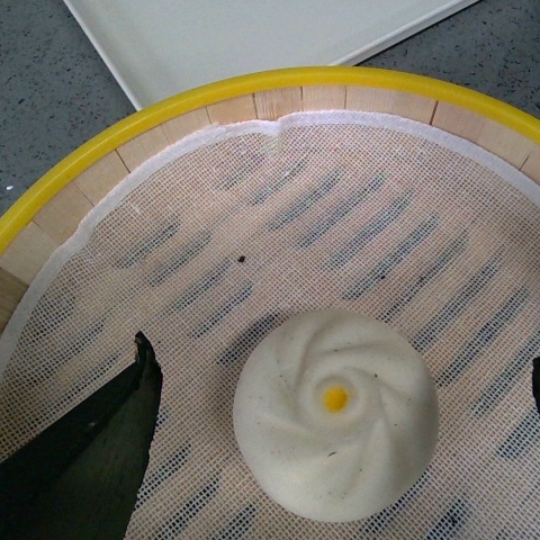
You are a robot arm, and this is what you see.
**Question:** depth check: the yellow-rimmed steamer basket vs the bun, which is farther
Use a full sentence.
**Answer:** Between the yellow-rimmed steamer basket and the bun, the object deeper in the scene is the yellow-rimmed steamer basket.

**Question:** Width of the bun please. Tell me briefly.
**Answer:** The real width of the bun is roughly 5.4 centimeters.

**Question:** Taking depth into account, what's the distance between the yellow-rimmed steamer basket located at (x=414, y=89) and the bun located at (x=335, y=412)? Use a full sentence.
**Answer:** The vector from the yellow-rimmed steamer basket to the bun has a length of 11.1 centimeters.

